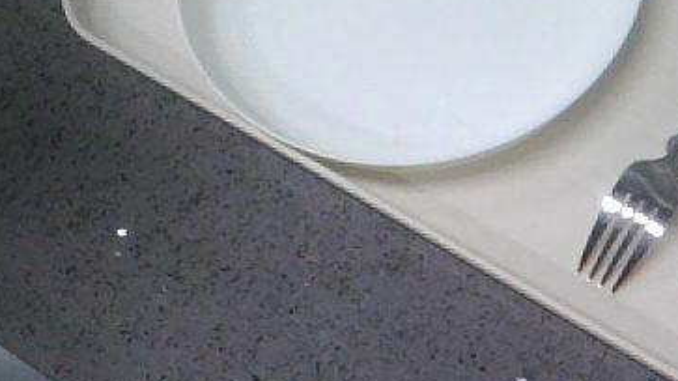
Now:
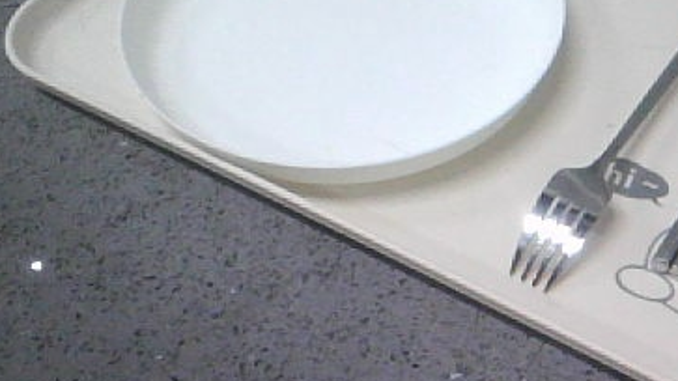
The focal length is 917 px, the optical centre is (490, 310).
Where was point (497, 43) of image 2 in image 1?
out of view
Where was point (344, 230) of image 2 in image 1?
[412, 226]
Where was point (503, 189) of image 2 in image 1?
[575, 172]
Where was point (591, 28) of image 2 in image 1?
out of view
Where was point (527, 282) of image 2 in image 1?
[595, 281]
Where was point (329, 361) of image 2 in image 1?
[400, 362]
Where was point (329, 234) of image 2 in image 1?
[397, 224]
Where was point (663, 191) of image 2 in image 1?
out of view
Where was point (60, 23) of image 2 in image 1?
out of view
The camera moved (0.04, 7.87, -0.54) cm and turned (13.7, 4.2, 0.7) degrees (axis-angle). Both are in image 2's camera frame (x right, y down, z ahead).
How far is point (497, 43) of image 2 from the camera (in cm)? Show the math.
In image 1: out of view, so can't triangulate
Depth ≈ 39.9 cm
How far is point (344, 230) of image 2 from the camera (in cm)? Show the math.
In image 1: (412, 226)
Lens distortion: small
Without the rotation = (412, 226) rotated by (-13.7, -4.2, -0.7) degrees = (343, 448)
Disparity in y = 448 - 230 = 218 px
Pixels from centre = 448 - 310 = 138 px
Depth = (focal length · move down - pixels from centre · move ahead) / disparity = (917 · 7.87 - 138 · (-0.54)) / 218 = (7216.79 - (-74.52)) / 218 = 7291.31 / 218 = 33.4 cm
